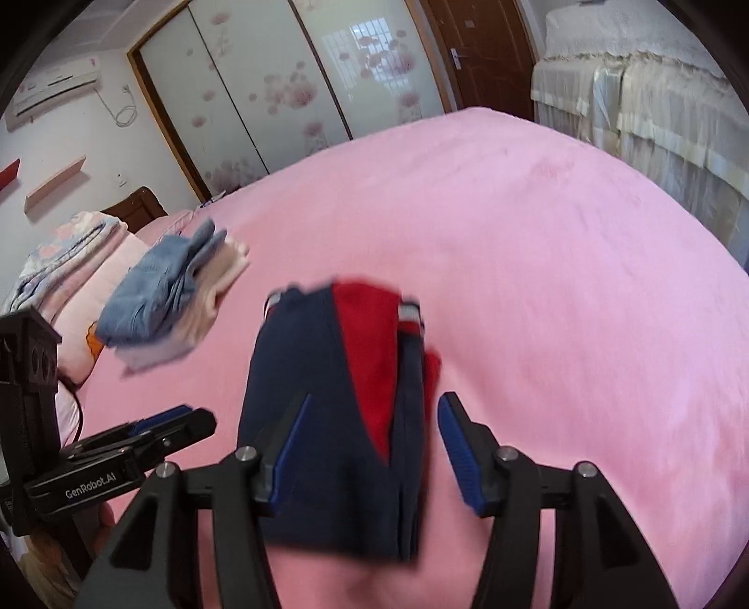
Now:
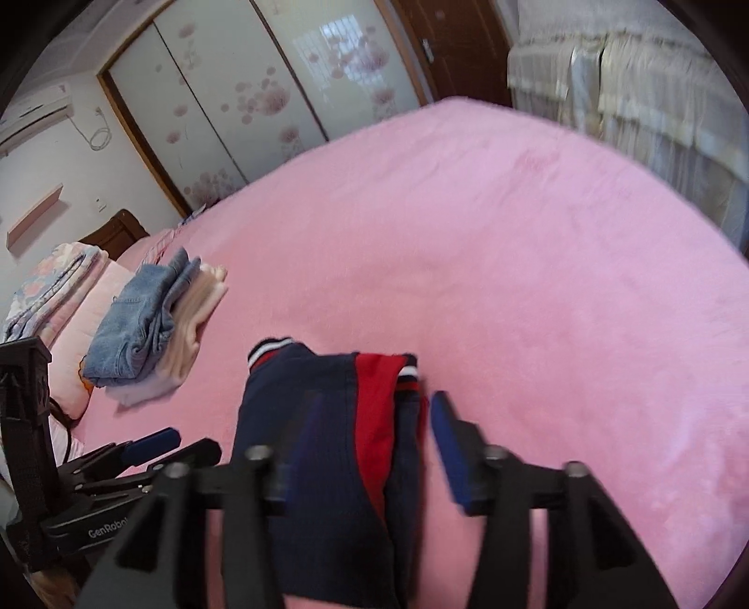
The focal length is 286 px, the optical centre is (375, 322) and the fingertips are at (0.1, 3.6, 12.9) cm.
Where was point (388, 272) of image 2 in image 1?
[410, 250]
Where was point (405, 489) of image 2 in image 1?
[410, 429]
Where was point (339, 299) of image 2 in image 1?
[363, 271]
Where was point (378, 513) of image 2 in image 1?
[382, 456]
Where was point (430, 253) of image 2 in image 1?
[450, 236]
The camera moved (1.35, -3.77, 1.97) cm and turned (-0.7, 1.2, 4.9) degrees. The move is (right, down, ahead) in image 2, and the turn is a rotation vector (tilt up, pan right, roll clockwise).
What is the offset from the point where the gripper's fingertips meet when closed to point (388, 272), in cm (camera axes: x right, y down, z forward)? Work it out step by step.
Same point in image 1: (410, 250)
Lens distortion: small
With the camera's turn undone = (410, 250) rotated by (0.7, -1.2, -4.9) degrees = (398, 244)
Parallax in y = 244 - 272 = -28 px
Pixels from centre = 244 - 322 = -78 px
Depth = (focal length * move down - pixels from centre * move ahead) / parallax = (286 * (-3.77) - (-78) * 1.97) / (-28) = (-1078.22 - (-153.66)) / (-28) = -924.56 / (-28) = 33.0 cm
Right of the camera = (x - centre x) * depth / focal length = (388 - 375) * 33.0 / 286 = 1.5 cm
Down from the camera = (y - centre y) * depth / focal length = (272 - 322) * 33.0 / 286 = -5.8 cm
Offset = (right, down, depth) - fingertips = (1.5, -5.8, 33.0) - (0.1, 3.6, 12.9) = (1.4, -9.4, 20.1) cm
Between the fingers? no
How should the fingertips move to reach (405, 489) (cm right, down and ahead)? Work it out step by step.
Same point in image 1: (410, 429)
Lens distortion: too large to triangulate
Depth ≈ 15.1 cm
Right of the camera ≈ 1.8 cm
Down from the camera ≈ 10.1 cm
Offset = (right, down, depth) - fingertips = (1.8, 10.1, 15.1) - (0.1, 3.6, 12.9) = (1.7, 6.5, 2.2) cm
Between the fingers? no
